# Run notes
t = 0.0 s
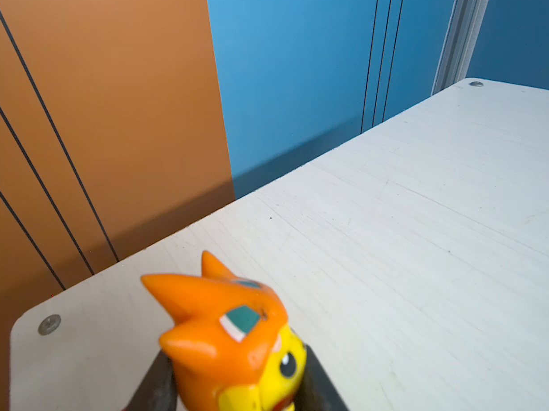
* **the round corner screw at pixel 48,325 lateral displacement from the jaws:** 4.1 in left
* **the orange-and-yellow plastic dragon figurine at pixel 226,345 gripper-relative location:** 0.1 in left, 1.0 in up, 0.5 in back
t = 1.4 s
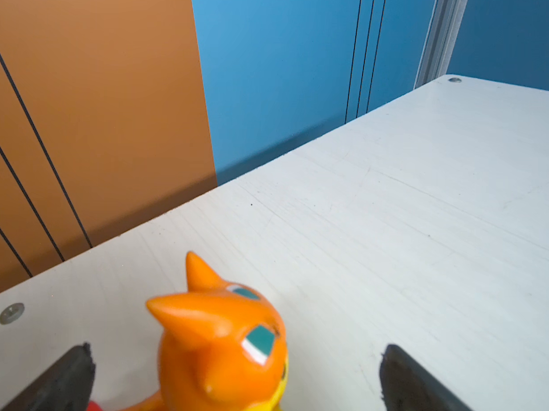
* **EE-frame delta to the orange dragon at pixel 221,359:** 0.1 in left, 0.8 in up, 0.5 in back
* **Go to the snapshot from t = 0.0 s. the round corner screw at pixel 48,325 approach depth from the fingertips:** 2.4 in
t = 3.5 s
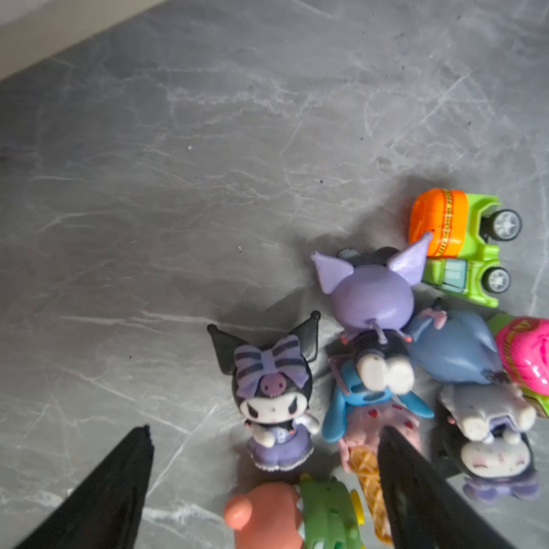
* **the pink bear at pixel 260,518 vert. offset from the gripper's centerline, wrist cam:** 2.8 in down
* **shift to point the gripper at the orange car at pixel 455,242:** 3.4 in right, 1.4 in up
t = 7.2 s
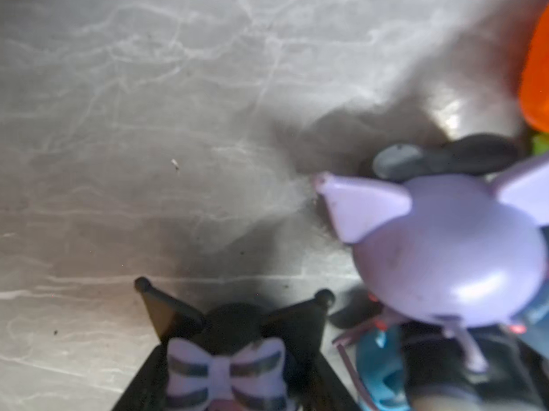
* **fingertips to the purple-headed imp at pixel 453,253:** 1.6 in right, 2.1 in up, 0.6 in back
